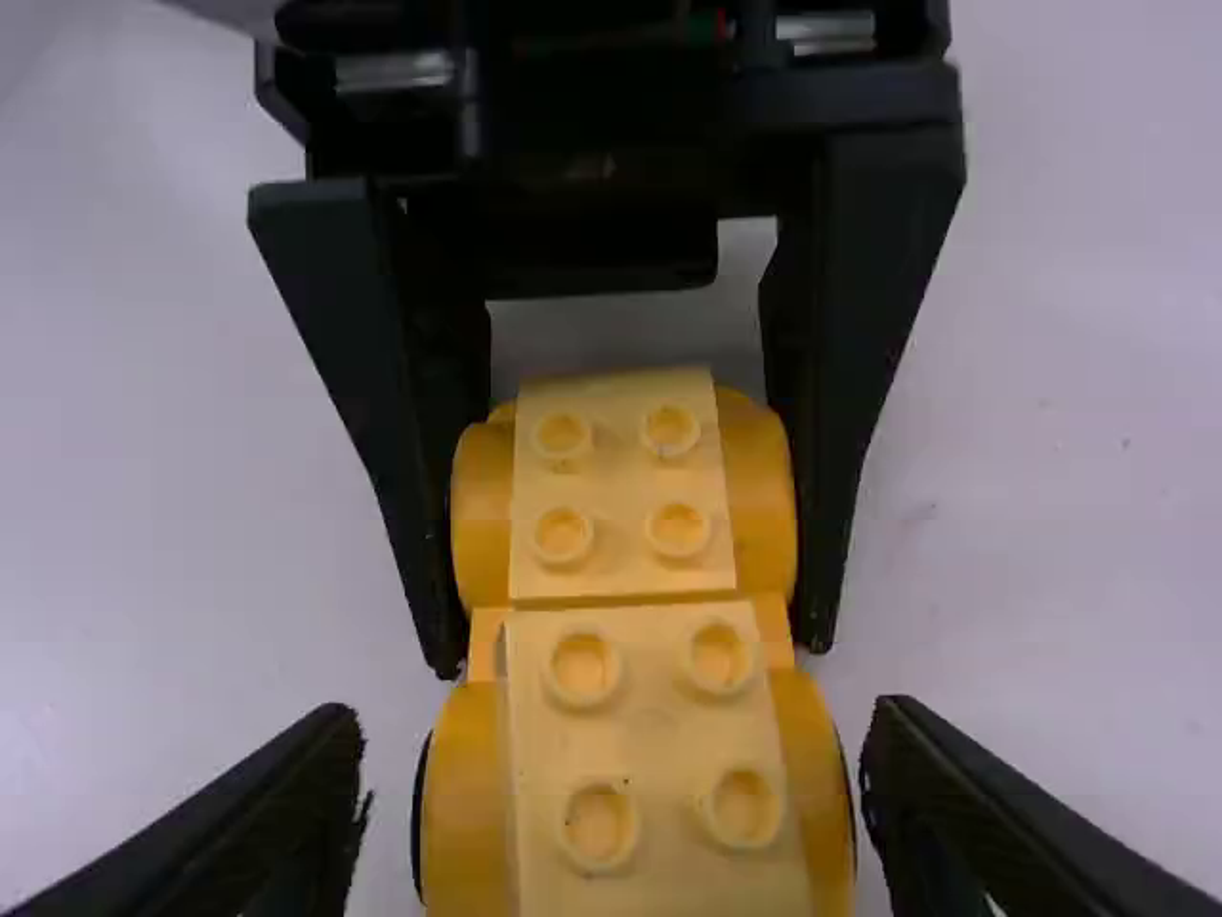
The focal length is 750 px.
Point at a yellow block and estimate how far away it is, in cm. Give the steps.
Pixel: (652, 784)
Endpoints: (508, 771), (783, 758)
Apparent size = sqrt((783 - 508)^2 + (771 - 758)^2) = 275 px
Real size ≈ 3.3 cm
Distance = focal length * real size / apparent size = 750 * 3.3 / 275 = 9.0 cm
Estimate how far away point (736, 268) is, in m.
0.185
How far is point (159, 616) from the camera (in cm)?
14.8
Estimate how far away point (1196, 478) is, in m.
0.148
